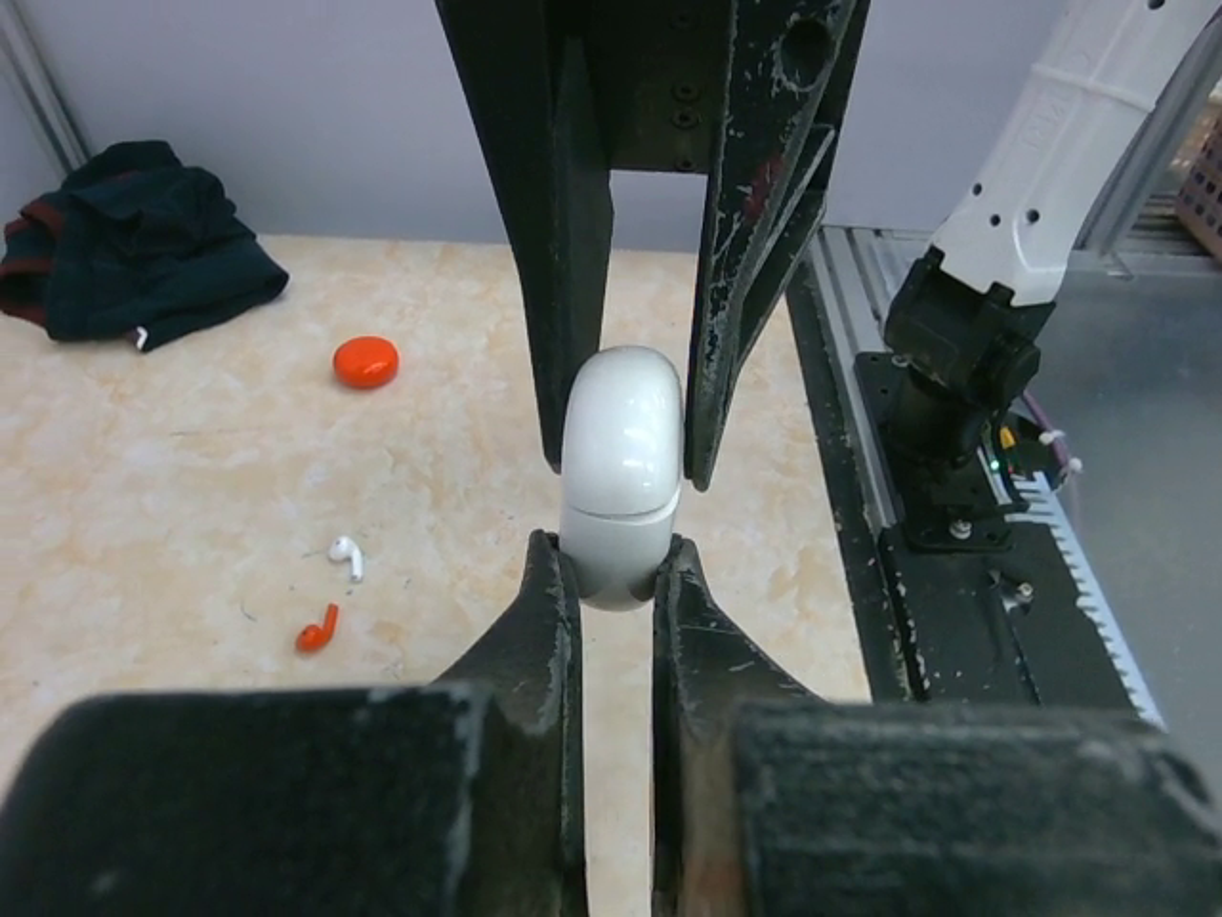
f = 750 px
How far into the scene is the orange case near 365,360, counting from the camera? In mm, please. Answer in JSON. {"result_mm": 566}
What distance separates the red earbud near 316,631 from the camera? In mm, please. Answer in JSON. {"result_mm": 417}
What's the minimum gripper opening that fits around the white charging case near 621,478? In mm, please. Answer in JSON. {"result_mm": 20}
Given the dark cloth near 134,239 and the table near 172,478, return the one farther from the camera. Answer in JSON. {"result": "dark cloth"}
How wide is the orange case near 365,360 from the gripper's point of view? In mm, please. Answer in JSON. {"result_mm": 48}
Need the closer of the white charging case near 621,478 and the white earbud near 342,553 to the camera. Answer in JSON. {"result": "white charging case"}
